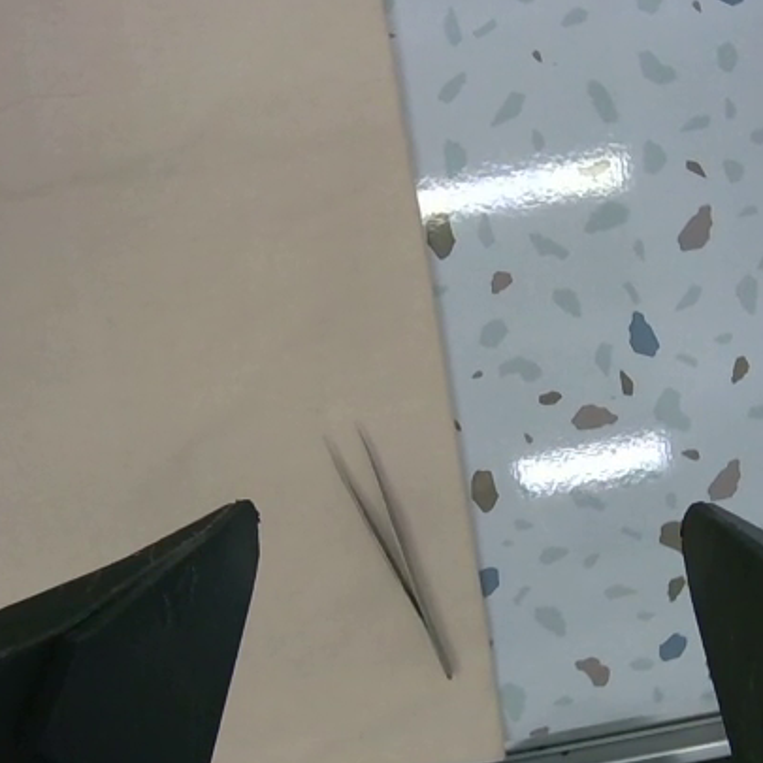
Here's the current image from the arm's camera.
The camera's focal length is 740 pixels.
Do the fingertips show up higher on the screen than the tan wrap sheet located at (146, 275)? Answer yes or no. no
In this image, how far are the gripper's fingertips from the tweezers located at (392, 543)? 20.8 centimeters
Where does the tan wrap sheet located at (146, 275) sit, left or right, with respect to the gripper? left
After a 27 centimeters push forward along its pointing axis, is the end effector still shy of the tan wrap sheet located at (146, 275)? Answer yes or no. no
